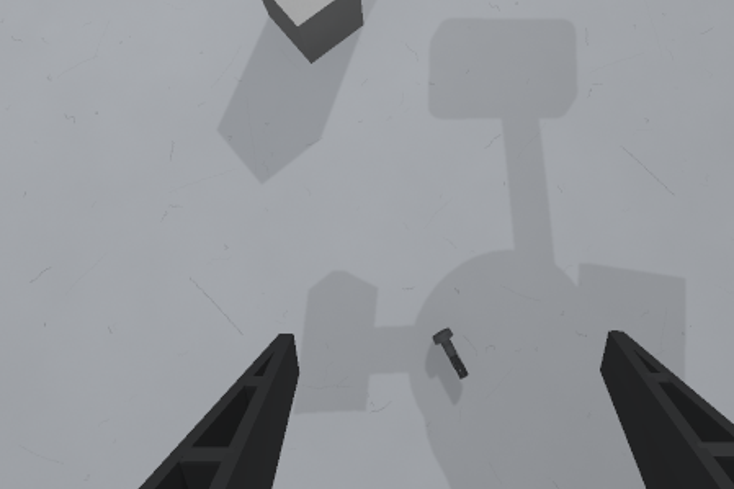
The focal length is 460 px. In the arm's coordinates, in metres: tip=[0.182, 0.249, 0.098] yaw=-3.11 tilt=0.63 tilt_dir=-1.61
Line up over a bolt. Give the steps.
Bolt: at (450, 350)
Going straight down, the gripper lands at: (438, 338)
Gap right in the image ≈ 0.004 m
Gap up in the image ≈ -0.005 m
Image right, in the arm's axes = (cos(yaw), sin(yaw)) = (cos(-3.11), sin(-3.11)) = (-1.000, -0.032)
Image up, in the arm's axes = (-sin(yaw), cos(yaw)) = (0.032, -1.000)
Move = gap right × image right + gap up × image up = 0.004 × (-1.000, -0.032) + (-0.005) × (0.032, -1.000) = (-0.004, 0.005) m
Target = tip + move = (0.182, 0.249) + (-0.004, 0.005) = (0.178, 0.254) m
Distance to move = √((-0.004)² + 0.005²) = 0.006 m
Already lined up (within 0.02 m)? 0.006 < 0.02, so yes
